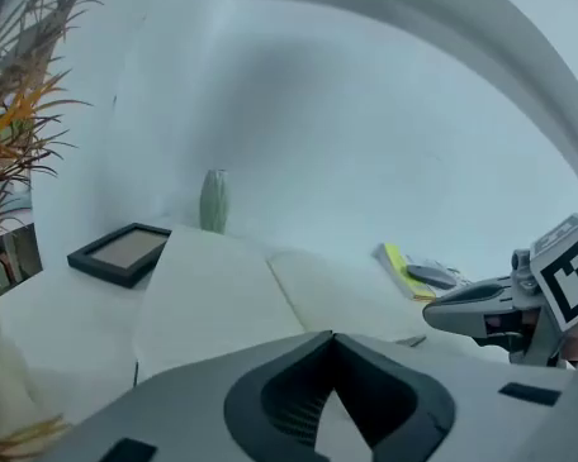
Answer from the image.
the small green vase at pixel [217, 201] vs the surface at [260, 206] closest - the small green vase at pixel [217, 201]
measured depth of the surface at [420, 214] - 39.4 cm
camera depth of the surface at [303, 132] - 37.8 cm
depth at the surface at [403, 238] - 41.7 cm
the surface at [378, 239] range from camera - 42.6 cm
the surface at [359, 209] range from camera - 41.0 cm
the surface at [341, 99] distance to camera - 34.8 cm
